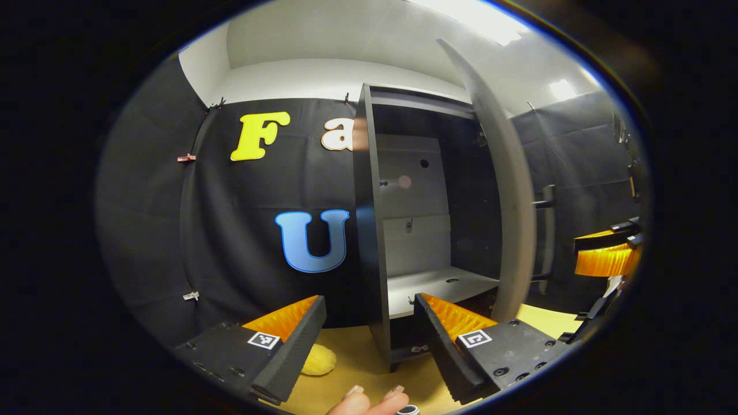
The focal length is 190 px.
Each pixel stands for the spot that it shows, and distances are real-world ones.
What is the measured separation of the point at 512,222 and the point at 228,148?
1.19 meters

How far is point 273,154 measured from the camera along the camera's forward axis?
76.3 cm

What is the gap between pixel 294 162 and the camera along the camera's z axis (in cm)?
79.0

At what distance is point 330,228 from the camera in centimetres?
79.3

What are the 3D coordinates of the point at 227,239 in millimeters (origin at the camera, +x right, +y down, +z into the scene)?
(-619, 148, 648)

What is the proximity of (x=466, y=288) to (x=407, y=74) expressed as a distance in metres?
1.82

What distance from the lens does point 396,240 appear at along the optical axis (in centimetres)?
65.7

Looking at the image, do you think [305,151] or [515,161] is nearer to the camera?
[515,161]

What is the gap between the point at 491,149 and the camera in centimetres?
42.0

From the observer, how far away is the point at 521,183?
332 millimetres

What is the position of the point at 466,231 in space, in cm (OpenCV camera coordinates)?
(36.3, 8.9, 59.1)

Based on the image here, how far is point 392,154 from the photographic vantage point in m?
0.68

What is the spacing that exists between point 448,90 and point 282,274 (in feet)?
6.96

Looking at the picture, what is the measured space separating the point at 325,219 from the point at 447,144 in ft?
2.08

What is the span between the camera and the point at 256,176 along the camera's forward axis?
72.5 cm

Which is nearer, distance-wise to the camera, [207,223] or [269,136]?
[207,223]

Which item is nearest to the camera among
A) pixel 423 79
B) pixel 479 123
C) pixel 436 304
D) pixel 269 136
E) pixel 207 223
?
pixel 436 304

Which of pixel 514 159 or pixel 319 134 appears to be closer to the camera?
pixel 514 159

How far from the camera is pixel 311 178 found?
802 millimetres

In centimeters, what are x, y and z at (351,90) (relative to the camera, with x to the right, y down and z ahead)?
(-9.3, -91.5, 99.2)

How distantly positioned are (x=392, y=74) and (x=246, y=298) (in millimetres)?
2009

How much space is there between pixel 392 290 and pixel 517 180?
500 millimetres

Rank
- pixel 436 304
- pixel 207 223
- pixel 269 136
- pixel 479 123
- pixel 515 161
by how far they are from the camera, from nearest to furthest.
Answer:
pixel 436 304, pixel 515 161, pixel 479 123, pixel 207 223, pixel 269 136
